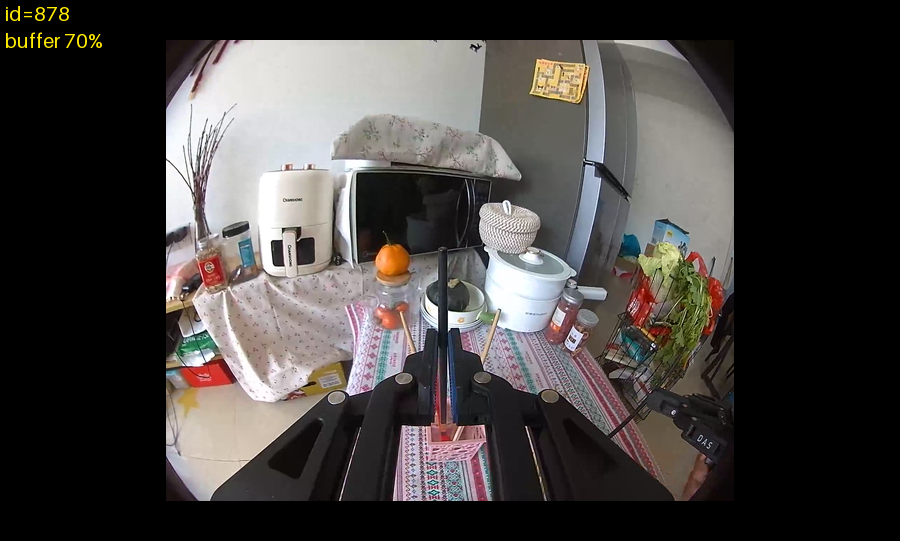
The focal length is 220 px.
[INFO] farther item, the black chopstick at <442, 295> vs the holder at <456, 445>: The holder
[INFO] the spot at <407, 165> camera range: 51.6 cm
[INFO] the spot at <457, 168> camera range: 58.5 cm
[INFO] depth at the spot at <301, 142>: 56.4 cm
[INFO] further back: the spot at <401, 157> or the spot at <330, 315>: The spot at <330, 315>
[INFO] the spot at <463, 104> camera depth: 82.1 cm
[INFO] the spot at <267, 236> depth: 43.4 cm
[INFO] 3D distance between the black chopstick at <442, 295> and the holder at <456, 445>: 21.6 cm
